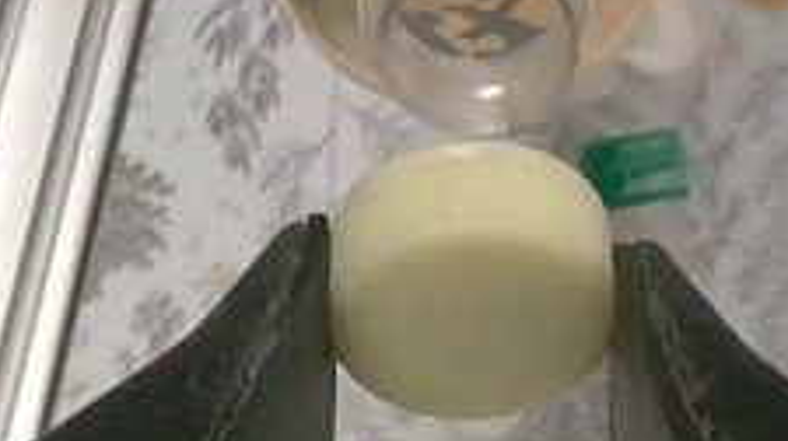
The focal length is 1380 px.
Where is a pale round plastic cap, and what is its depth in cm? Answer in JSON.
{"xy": [471, 306], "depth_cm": 12.0}
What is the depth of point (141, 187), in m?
0.49
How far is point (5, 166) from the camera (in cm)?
48.0
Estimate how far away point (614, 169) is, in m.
0.52
